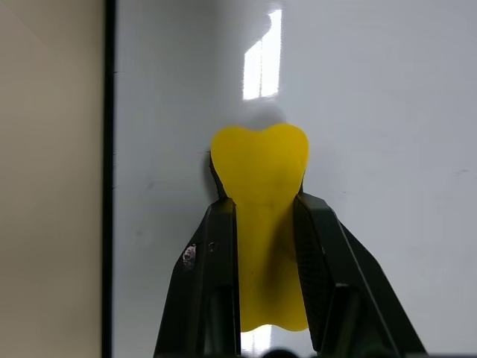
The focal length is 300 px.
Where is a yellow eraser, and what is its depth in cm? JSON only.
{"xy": [260, 160], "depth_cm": 9.4}
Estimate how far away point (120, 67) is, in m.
0.100
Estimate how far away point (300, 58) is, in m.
0.109
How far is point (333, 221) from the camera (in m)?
0.077
